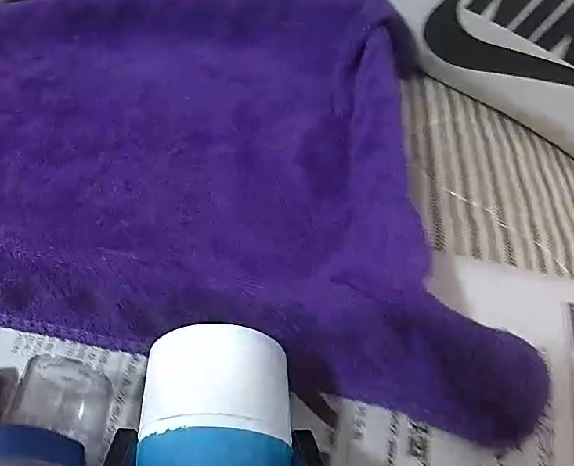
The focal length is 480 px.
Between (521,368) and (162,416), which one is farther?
(521,368)

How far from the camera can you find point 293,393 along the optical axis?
0.439 ft

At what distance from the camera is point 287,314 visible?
0.112m

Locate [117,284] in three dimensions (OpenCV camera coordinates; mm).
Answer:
(-42, 12, 115)

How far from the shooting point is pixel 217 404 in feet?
0.284

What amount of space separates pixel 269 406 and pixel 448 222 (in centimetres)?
12.6

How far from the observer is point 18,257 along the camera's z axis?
11.5cm

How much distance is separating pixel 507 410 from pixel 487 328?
0.025 m

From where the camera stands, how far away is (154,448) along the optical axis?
0.083 meters

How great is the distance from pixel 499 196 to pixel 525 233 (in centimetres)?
2.3

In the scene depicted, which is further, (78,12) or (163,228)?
(78,12)

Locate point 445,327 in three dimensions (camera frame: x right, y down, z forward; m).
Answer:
(0.038, 0.021, 0.110)

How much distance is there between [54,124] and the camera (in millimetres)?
212

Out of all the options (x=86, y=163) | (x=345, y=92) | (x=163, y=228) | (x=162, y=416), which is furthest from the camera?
(x=345, y=92)

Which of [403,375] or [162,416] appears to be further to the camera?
[403,375]

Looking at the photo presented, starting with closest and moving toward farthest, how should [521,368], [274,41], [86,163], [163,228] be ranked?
[521,368], [163,228], [86,163], [274,41]

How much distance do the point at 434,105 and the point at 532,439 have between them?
7.16 inches

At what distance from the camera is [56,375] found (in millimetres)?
131

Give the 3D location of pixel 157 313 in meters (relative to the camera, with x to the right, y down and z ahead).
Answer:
(-0.033, 0.021, 0.119)

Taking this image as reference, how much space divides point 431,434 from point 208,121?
0.158 meters

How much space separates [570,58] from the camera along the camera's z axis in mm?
198

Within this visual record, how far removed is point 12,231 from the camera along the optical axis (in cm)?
16.4

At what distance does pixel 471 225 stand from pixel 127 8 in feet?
0.734
